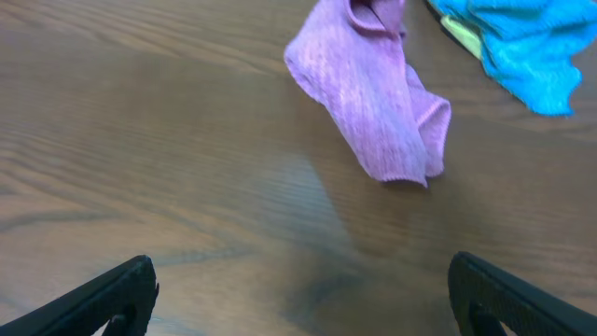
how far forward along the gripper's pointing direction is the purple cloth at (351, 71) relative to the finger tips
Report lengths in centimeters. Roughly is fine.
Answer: roughly 17 centimeters
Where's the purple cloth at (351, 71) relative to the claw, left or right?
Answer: right
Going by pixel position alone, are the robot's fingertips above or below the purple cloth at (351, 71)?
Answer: below
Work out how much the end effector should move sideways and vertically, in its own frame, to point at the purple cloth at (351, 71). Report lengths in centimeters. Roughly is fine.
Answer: 4 centimeters right, 4 centimeters up
